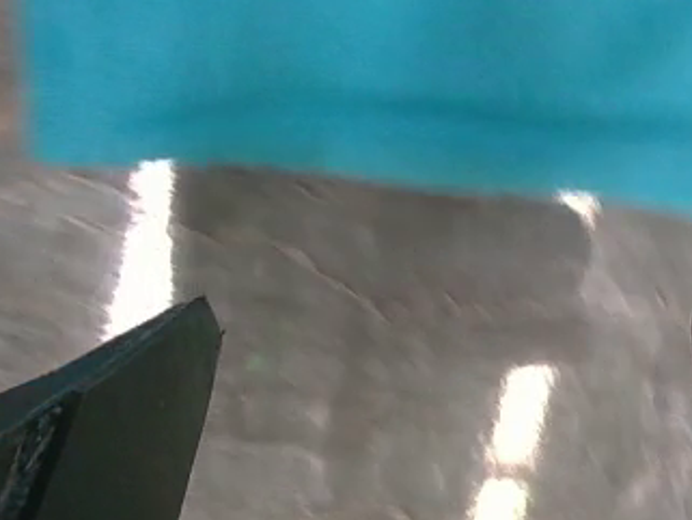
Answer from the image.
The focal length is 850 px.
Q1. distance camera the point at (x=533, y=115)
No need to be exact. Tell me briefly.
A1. Seen from the camera, the point at (x=533, y=115) lies at a depth of 18 cm.

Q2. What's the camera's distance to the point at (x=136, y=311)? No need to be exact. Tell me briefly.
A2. Seen from the camera, the point at (x=136, y=311) lies at a depth of 19 cm.

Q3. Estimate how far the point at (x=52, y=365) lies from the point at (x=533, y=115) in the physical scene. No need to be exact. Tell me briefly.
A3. The point at (x=533, y=115) and the point at (x=52, y=365) sit about 12 cm from each other.

